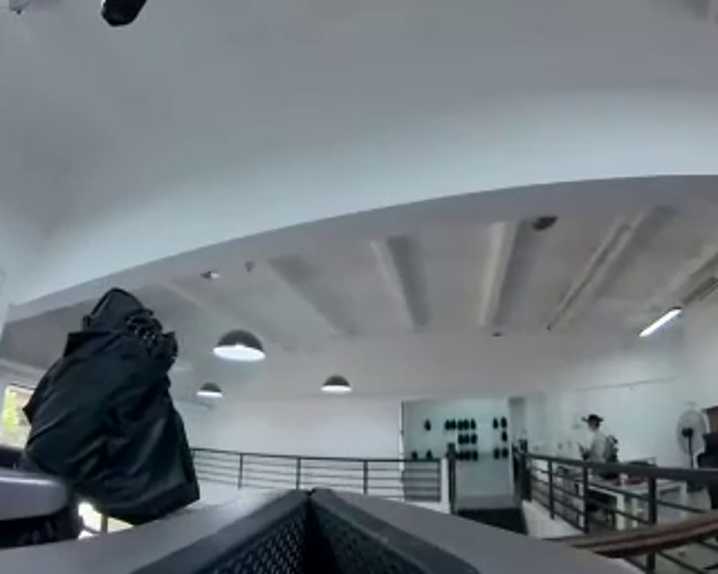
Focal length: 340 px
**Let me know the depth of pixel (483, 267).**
About 4.84 m

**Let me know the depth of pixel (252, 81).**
About 2.09 m

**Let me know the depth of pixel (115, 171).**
About 2.19 m

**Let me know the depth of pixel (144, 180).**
About 1.97 m

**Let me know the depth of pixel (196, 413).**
About 7.40 m

